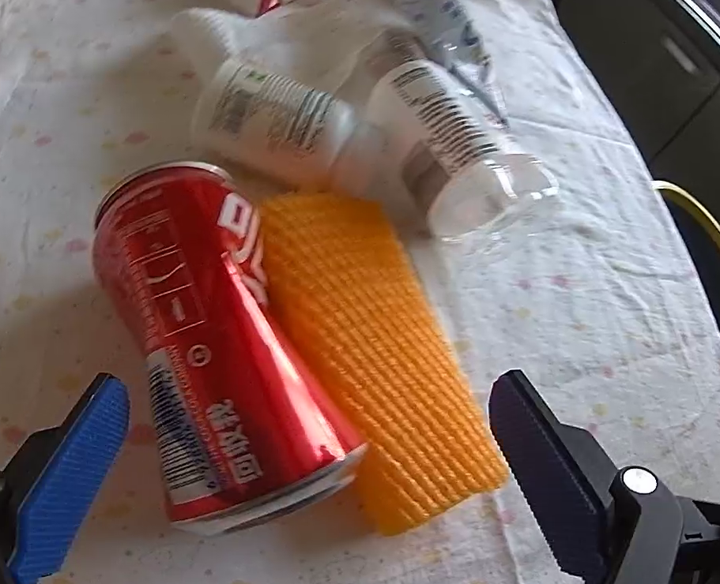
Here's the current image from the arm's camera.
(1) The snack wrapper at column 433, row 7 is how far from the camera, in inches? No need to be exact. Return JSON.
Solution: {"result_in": 9}
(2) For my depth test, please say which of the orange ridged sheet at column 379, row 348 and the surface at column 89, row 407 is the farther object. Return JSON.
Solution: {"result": "orange ridged sheet at column 379, row 348"}
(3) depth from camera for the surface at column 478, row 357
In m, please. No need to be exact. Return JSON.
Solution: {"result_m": 0.22}
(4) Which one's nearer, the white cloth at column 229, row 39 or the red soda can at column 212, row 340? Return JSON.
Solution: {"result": "red soda can"}
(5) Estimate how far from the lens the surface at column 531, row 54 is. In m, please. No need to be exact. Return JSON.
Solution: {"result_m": 0.40}
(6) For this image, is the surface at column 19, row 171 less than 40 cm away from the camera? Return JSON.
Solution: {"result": true}
